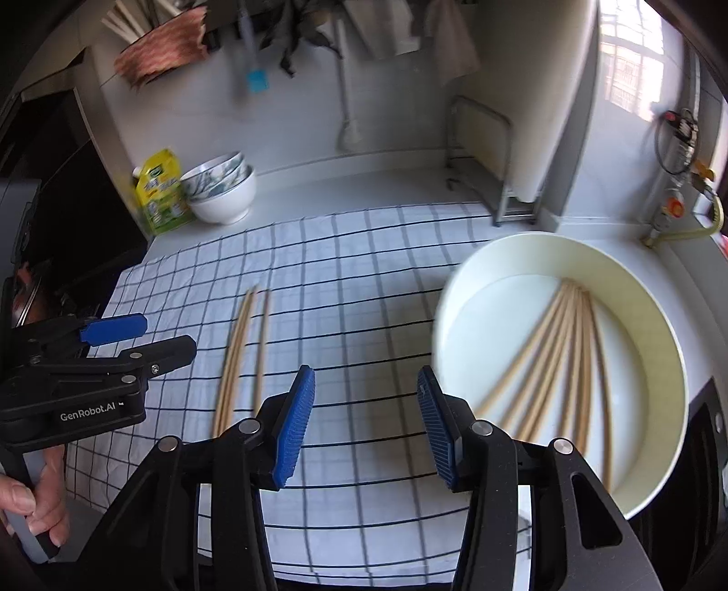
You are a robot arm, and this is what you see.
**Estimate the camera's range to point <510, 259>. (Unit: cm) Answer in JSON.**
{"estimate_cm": 27.2}

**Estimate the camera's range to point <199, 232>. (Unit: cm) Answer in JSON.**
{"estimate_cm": 46.3}

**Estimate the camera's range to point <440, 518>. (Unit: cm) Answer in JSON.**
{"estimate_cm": 17.7}

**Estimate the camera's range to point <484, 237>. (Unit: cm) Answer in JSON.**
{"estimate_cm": 36.5}

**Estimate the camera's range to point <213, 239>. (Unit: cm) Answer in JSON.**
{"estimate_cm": 40.0}

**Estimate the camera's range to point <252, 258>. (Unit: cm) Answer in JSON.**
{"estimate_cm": 38.1}

